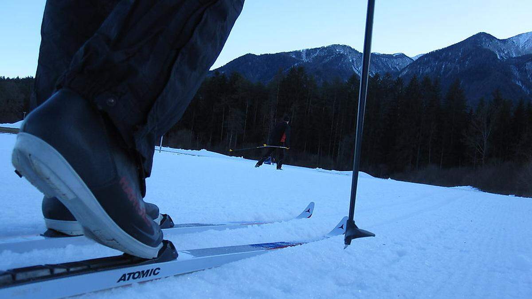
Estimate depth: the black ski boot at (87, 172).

62.8 cm

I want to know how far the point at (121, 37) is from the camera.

64.5 cm

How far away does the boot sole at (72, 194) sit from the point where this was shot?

62.1 cm

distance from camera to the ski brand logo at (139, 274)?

66.6 cm

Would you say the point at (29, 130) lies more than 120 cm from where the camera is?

no

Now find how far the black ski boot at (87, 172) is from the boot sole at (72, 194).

3.7 cm

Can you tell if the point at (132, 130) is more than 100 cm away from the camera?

no

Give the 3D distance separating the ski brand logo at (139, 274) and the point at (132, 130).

23.1 cm

